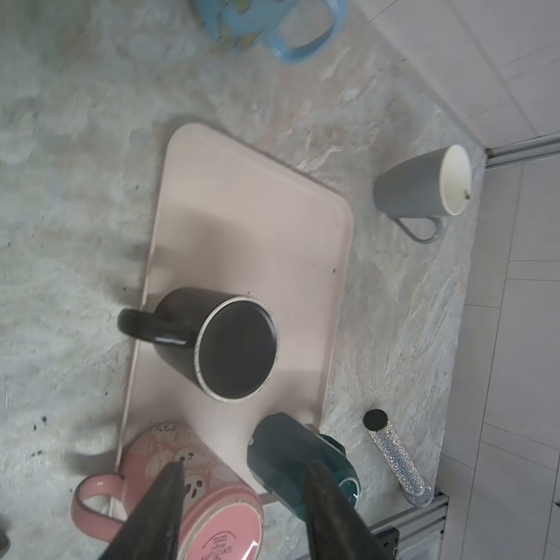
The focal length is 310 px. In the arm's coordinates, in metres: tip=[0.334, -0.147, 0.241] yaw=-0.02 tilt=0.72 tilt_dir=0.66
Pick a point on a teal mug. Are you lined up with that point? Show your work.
Teal mug: pixel (284, 455)
Going straight down, the gripper lands at: (97, 352)
Gap right in the picture ≈ 0.175 m
Gap up in the picture ≈ -0.120 m
Picture right, in the arm's axes = (cos(yaw), sin(yaw)) = (cos(-0.02), sin(-0.02)) = (1.000, -0.020)
Picture up, in the arm's axes = (-sin(yaw), cos(yaw)) = (0.020, 1.000)
Move = gap right × picture right + gap up × picture up = 0.175 × (1.000, -0.020) + (-0.120) × (0.020, 1.000) = (0.173, -0.123) m
New position = tip + move = (0.334, -0.147) + (0.173, -0.123) = (0.507, -0.270) m
Distance to move = √(0.173² + (-0.123)²) = 0.212 m
Lined up (within 0.02 m)? 0.212 ≥ 0.02, so no
